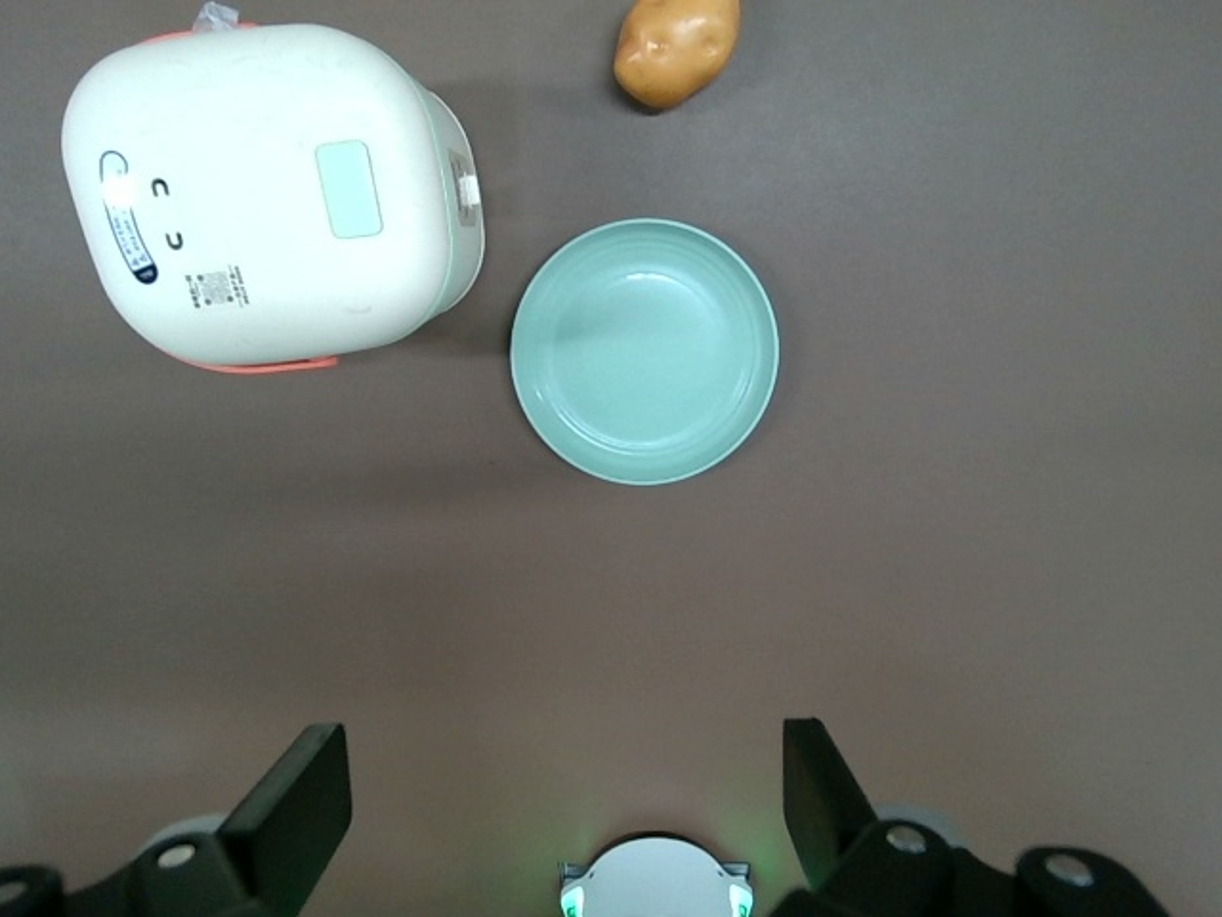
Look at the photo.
[request] Which half of the frame is the better place to drop a tool that must not touch the rice cooker, right or left?
A) left
B) right
[reply] B)
[request] If the gripper were directly over the small mint-green button at (346, 170) but should be over the potato, which way should it shift to correct the error, left or right?
A) left
B) right
[reply] B)
[request] Would sliding the potato rightward in the image start closing the horizontal gap to the small mint-green button at (346, 170)?
A) yes
B) no
[reply] B)
[request] Scanning upward from the bottom edge of the image, which of the rice cooker or the potato do you hit first?
A) the rice cooker
B) the potato
[reply] A)
